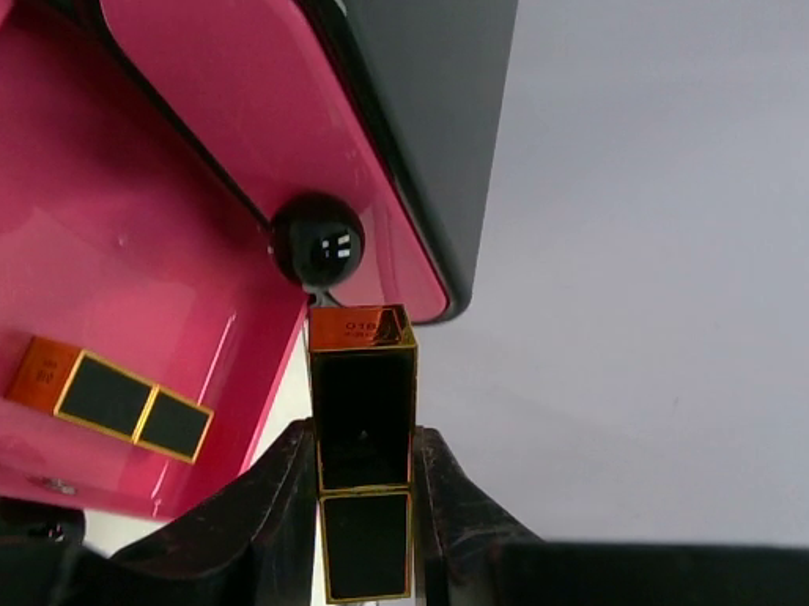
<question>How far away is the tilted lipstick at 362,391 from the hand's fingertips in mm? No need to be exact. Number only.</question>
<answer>23</answer>
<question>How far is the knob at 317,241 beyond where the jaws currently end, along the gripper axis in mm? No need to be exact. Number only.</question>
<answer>65</answer>
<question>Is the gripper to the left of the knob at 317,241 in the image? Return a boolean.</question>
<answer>False</answer>
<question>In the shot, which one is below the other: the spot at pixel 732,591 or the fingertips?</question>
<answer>The spot at pixel 732,591</answer>
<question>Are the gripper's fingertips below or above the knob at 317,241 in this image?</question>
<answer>Below</answer>
